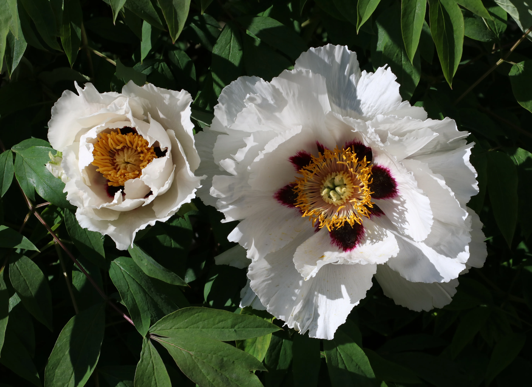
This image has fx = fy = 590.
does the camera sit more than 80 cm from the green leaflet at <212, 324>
No.
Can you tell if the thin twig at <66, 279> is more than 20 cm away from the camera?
Yes.
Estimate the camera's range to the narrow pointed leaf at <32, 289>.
Approx. 36.8 cm.
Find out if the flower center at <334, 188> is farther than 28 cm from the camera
Yes.
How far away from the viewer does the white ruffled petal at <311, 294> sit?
Approx. 35.8 cm.
